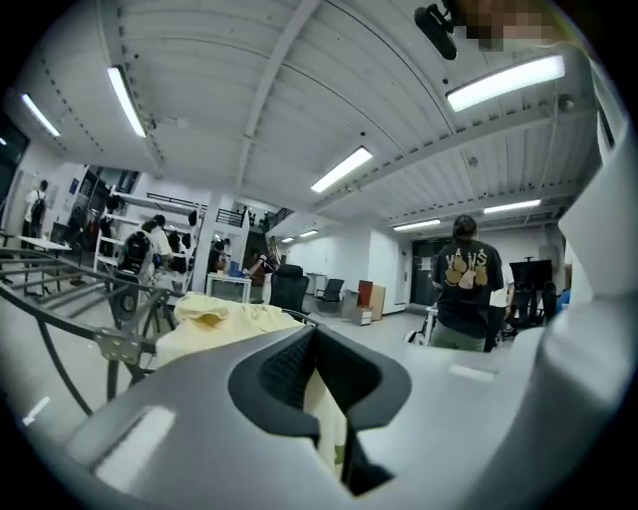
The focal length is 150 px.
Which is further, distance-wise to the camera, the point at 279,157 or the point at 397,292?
the point at 397,292

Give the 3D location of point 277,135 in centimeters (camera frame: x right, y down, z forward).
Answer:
(-51.9, -167.3, 183.2)

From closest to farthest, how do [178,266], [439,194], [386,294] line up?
[178,266], [439,194], [386,294]

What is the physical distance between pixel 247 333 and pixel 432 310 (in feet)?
6.863

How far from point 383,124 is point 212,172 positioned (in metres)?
3.398

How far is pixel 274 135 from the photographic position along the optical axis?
183.0 centimetres

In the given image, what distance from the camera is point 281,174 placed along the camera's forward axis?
281.6cm

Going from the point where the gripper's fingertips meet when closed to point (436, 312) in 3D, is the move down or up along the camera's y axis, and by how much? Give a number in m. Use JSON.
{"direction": "down", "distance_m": 0.701}

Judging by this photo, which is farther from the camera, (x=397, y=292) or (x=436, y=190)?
(x=397, y=292)

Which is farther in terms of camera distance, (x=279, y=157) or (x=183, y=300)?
(x=279, y=157)

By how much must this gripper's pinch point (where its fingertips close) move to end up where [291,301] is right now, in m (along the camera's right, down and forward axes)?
(-0.293, 0.597, 1.771)

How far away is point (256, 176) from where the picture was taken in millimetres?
2943

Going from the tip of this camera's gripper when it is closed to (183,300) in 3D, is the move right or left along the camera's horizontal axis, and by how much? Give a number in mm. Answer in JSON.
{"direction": "left", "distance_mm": 485}

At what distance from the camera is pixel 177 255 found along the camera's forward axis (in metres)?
2.018

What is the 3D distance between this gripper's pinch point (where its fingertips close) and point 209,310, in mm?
427

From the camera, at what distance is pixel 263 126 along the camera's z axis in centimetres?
164.6

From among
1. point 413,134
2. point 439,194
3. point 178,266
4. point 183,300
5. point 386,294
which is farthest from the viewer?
point 386,294

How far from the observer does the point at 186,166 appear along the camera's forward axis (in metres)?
2.462

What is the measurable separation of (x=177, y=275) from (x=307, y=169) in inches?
118.84

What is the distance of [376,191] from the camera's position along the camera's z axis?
9.669ft

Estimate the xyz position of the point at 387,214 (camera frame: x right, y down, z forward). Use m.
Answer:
(2.076, -1.037, 3.927)

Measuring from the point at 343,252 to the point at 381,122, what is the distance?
362.5cm

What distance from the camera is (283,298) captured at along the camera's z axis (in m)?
1.889

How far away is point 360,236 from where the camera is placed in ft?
13.618

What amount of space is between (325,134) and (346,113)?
1.467ft

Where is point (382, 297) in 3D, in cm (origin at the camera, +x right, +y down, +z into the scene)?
(181.3, 122.0, 367.5)

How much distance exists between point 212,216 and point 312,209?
2476 mm
